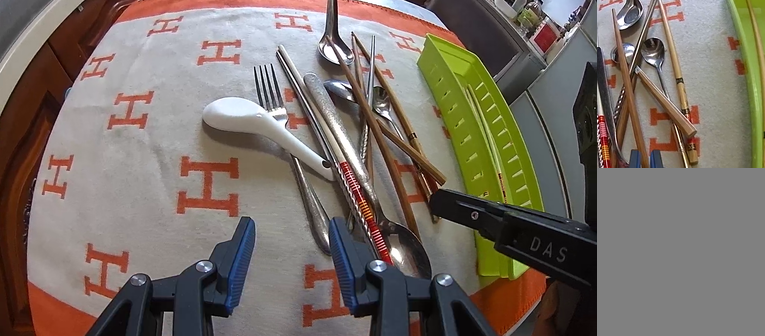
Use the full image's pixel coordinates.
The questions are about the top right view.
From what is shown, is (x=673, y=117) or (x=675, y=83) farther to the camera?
(x=675, y=83)

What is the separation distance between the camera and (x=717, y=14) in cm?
20.2

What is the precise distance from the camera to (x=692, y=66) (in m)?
0.180

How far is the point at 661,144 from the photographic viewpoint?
154mm

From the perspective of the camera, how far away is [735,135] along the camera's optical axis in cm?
14.4

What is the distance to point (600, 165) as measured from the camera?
0.470 ft

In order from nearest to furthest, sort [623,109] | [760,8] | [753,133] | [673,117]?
[753,133], [673,117], [623,109], [760,8]

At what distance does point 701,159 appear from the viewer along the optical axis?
0.141 meters

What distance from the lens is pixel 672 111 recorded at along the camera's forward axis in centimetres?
14.8

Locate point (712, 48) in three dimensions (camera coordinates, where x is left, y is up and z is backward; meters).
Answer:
(-0.033, 0.036, -0.183)

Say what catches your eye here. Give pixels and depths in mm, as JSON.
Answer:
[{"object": "green tray", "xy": [741, 28], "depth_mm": 130}, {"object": "long brown chopstick", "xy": [627, 84], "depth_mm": 167}]

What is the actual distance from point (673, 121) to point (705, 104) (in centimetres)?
3.3

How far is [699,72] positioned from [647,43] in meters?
0.065

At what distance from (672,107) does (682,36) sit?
8.7 cm

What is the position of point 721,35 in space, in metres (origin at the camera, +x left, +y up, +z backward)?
(-0.045, 0.053, -0.188)

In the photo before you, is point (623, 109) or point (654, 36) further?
point (654, 36)

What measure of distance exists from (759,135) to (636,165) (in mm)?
74

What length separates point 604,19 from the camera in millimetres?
248
